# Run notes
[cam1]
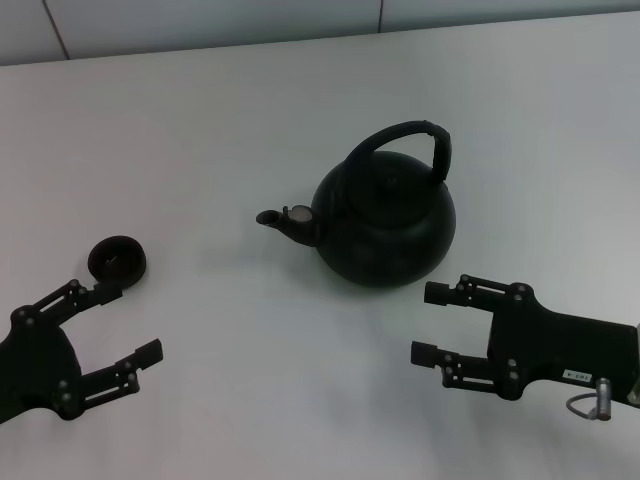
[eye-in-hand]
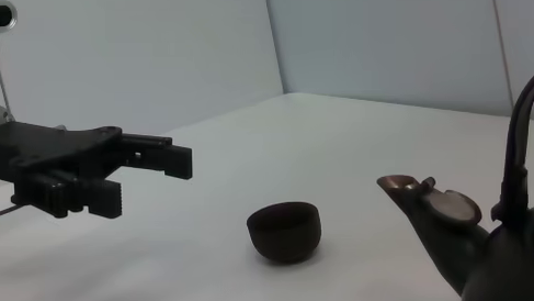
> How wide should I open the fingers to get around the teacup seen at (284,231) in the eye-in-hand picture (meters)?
0.048 metres
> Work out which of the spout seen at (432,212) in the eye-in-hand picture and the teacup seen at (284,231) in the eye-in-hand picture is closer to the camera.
the spout
